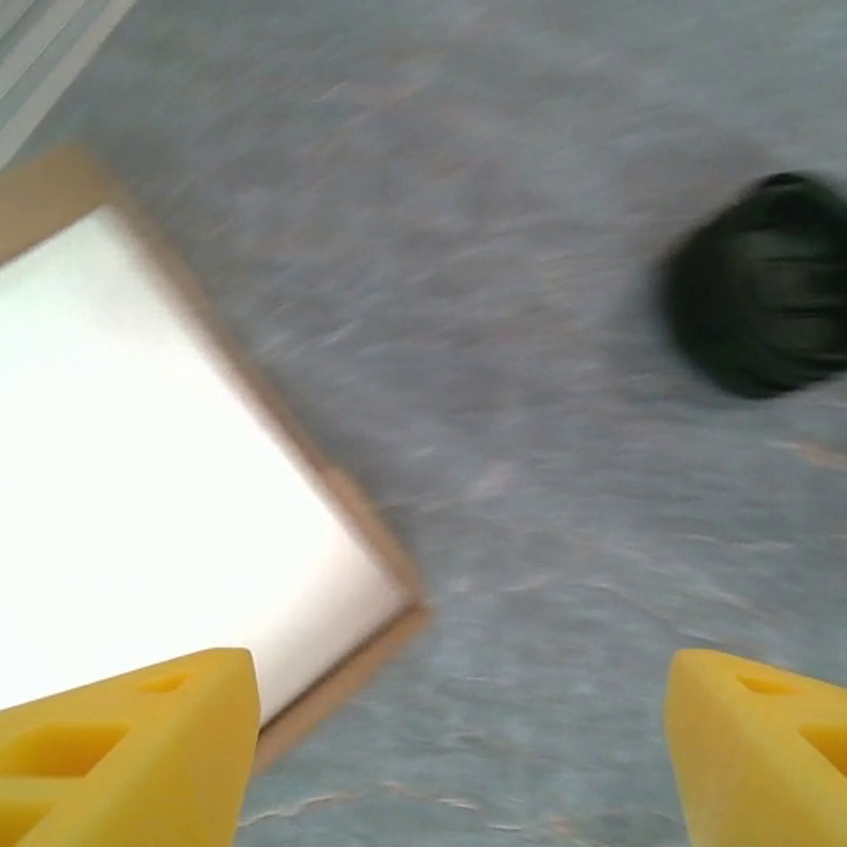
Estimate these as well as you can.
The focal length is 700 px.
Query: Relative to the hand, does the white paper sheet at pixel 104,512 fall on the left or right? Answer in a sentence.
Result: Relative to the end effector, the white paper sheet at pixel 104,512 falls on the left.
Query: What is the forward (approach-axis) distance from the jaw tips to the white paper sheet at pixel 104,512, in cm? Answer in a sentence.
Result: The remaining forward travel before the fingers are even with the white paper sheet at pixel 104,512 is 14.9 cm.
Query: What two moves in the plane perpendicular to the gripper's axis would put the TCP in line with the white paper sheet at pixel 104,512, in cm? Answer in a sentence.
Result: The sideways and vertical offset from the gripper's axis to the white paper sheet at pixel 104,512 is 13.5 cm left and 7.1 cm down.
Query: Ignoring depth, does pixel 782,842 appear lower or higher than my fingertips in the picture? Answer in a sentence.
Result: Pixel 782,842 is lower in the picture.
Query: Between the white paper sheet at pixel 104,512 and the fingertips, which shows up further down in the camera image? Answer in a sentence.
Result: In the camera image, the fingertips appear further down.
